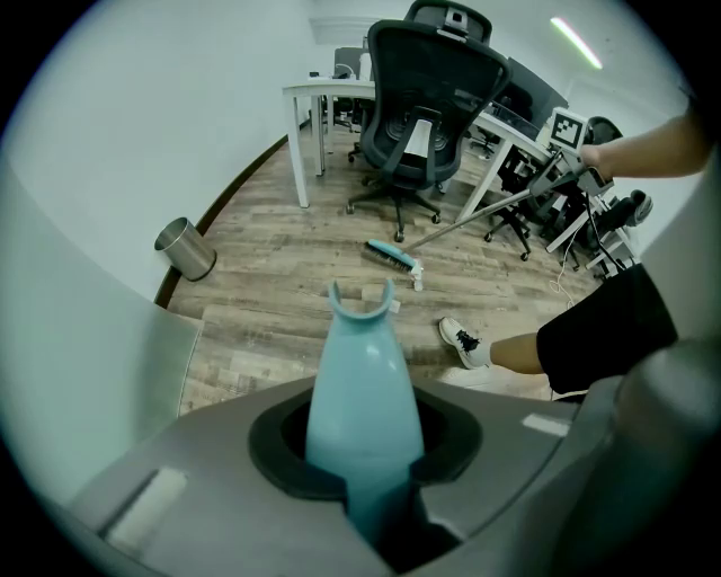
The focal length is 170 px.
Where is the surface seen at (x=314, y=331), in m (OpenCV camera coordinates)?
(-0.198, 0.190, 0.710)

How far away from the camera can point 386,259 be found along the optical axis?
84.0 centimetres

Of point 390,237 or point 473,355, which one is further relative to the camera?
point 390,237

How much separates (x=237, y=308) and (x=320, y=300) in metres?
0.423

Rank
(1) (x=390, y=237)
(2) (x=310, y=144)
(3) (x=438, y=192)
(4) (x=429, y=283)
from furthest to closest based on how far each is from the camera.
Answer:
1. (2) (x=310, y=144)
2. (3) (x=438, y=192)
3. (1) (x=390, y=237)
4. (4) (x=429, y=283)

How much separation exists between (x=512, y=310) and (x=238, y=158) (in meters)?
2.434

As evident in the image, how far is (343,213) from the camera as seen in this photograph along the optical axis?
1.087 metres

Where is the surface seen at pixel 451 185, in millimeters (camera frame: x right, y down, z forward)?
(958, -1090, 1502)

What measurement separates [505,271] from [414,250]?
2.369ft

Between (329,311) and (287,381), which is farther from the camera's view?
(329,311)

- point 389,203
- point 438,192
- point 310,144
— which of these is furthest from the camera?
point 310,144

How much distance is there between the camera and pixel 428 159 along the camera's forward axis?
0.615 metres

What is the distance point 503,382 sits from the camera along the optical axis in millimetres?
645

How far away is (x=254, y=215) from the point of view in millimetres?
1031

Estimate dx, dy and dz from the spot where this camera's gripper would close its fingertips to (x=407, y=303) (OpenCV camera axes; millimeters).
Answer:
(222, 22, 702)

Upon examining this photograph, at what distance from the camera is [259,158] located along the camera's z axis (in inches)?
54.50

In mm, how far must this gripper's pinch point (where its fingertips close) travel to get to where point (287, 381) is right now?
661

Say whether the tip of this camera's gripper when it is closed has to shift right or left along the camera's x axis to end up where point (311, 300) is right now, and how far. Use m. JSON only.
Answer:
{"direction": "left", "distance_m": 0.238}

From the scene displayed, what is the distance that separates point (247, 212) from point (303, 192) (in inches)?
18.56

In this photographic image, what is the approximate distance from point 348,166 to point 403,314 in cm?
153.4

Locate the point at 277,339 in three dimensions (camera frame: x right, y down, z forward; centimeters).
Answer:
(-36.0, 22.4, 67.7)

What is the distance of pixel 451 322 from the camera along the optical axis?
71.5cm

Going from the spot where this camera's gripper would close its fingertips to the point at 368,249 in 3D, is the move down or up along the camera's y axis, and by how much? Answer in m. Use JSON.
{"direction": "up", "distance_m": 0.244}

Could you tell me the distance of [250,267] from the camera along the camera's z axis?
32.79 inches

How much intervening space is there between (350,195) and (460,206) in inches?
38.41

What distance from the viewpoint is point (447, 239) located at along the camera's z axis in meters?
1.068

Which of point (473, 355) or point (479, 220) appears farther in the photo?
point (479, 220)
